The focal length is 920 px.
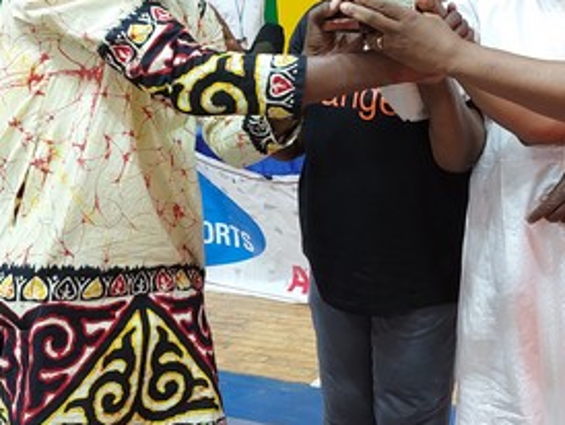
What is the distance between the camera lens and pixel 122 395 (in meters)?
1.67

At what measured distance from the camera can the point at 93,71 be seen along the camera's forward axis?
5.19ft

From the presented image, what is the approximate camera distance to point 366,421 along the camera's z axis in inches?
87.3

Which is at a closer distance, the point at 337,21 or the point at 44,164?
the point at 337,21

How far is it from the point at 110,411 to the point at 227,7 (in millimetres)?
5391

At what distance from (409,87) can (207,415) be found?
2.36 ft

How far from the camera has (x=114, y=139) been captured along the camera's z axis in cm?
160

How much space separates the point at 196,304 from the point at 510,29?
816 mm

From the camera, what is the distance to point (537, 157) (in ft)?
5.83

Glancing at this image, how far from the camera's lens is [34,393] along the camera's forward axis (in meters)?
1.64

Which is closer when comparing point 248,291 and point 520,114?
point 520,114

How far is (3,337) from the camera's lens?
65.9 inches

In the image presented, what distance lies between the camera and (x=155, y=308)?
1.68 metres

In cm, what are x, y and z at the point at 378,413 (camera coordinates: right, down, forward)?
(22, 46, 215)

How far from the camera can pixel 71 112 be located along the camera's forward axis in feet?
5.18

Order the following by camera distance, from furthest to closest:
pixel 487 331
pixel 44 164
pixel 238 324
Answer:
pixel 238 324
pixel 487 331
pixel 44 164

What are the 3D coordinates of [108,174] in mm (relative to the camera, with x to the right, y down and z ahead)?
(-293, -67, 1598)

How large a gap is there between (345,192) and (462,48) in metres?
0.81

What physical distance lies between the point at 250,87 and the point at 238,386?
8.23 ft

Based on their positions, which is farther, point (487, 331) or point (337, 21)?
point (487, 331)

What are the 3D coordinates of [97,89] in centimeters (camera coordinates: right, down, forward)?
(-31, -21, 158)

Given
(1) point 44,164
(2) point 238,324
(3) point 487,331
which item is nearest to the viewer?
(1) point 44,164

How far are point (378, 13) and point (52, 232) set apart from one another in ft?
2.23
